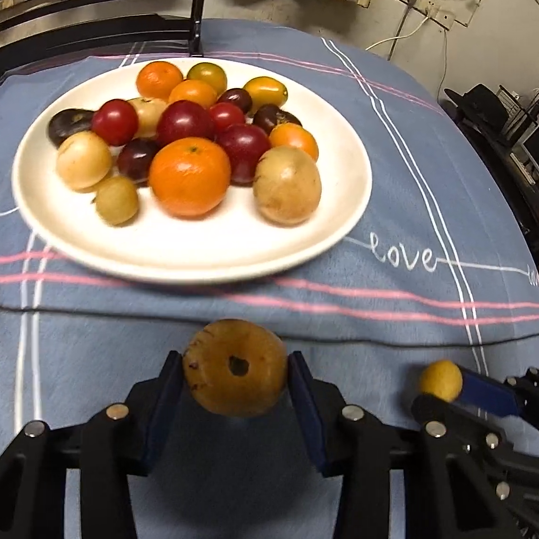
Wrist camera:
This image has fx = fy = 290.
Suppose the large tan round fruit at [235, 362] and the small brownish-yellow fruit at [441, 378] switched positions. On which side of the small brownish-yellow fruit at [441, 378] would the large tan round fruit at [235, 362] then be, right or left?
right
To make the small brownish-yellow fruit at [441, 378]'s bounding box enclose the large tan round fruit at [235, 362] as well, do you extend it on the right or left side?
left
